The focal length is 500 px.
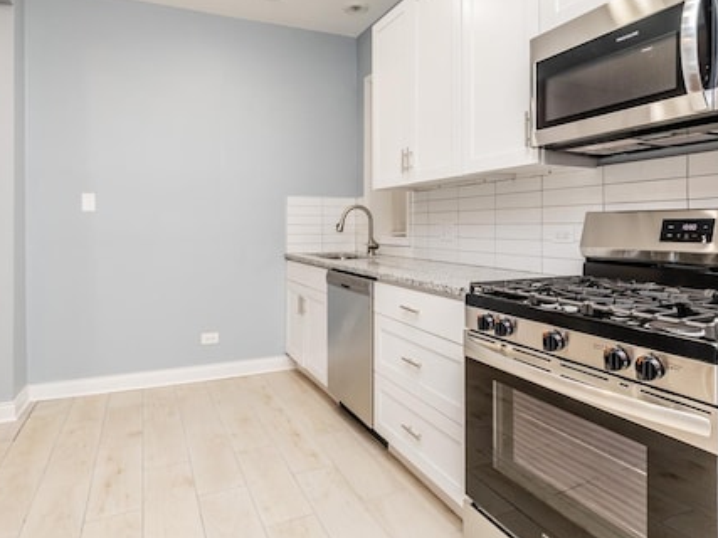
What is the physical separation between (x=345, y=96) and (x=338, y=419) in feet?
8.06

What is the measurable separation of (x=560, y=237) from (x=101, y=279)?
9.20 ft

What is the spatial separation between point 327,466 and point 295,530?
471mm

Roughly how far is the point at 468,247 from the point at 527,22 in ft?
4.05

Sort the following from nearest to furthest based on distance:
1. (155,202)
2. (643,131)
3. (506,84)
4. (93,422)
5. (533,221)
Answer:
1. (643,131)
2. (506,84)
3. (533,221)
4. (93,422)
5. (155,202)

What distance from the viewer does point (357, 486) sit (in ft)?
7.05

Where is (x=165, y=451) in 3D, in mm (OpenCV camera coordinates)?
(-950, 891, 2490)

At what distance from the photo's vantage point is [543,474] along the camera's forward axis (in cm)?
138

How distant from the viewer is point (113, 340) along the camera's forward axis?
10.9 feet

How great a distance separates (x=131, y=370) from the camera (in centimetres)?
338

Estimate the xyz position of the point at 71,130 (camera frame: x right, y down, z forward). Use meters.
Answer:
(-1.85, -0.89, 3.13)

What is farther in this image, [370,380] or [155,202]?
[155,202]

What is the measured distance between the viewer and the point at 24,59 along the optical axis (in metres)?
2.99

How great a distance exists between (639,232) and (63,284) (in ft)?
10.6

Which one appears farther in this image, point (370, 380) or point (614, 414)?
point (370, 380)

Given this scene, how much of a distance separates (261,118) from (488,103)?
2100 millimetres

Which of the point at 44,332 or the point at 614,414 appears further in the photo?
the point at 44,332

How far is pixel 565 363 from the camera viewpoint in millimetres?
1264

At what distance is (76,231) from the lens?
10.5ft

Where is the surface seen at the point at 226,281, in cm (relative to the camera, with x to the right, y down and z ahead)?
(-96, 9, 360)

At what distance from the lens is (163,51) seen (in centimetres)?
333

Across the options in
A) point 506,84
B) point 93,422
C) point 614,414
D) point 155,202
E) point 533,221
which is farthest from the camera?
point 155,202

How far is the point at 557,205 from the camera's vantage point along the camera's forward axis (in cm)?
215
